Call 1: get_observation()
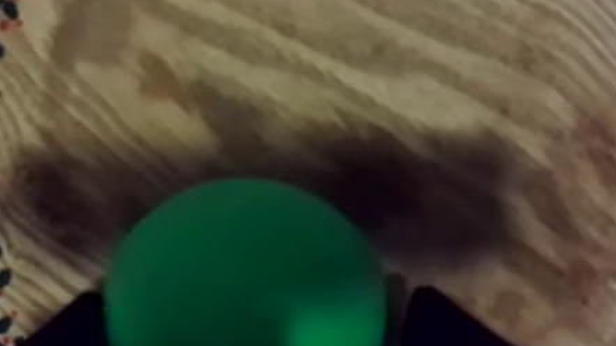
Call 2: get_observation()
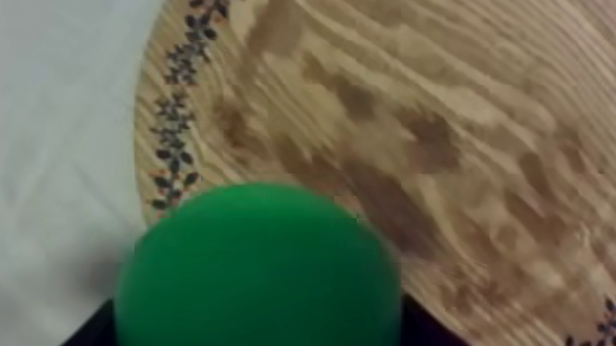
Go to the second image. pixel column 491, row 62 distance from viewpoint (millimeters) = 271
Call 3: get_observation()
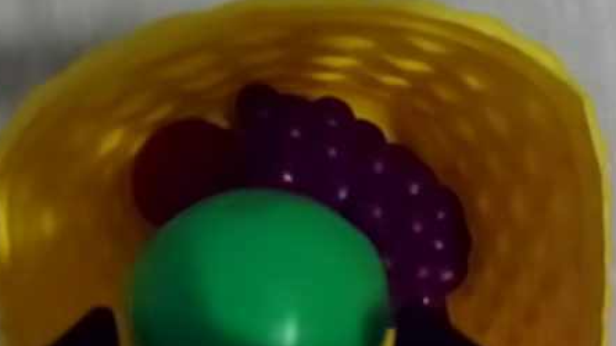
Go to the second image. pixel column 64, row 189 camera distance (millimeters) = 294
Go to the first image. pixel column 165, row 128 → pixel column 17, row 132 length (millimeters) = 54
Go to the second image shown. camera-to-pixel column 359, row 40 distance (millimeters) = 278
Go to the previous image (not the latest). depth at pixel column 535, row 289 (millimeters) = 268
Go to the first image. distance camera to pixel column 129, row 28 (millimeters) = 161
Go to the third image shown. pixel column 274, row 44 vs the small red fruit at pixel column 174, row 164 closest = pixel column 274, row 44
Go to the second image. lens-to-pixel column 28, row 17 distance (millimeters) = 299
